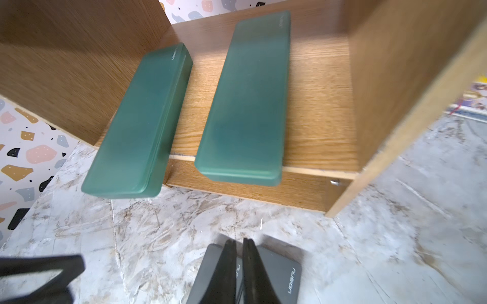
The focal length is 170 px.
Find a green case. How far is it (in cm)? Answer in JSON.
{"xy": [127, 170], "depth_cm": 15.4}
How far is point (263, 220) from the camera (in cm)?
29.1
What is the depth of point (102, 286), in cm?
31.3
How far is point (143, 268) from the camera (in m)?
0.308
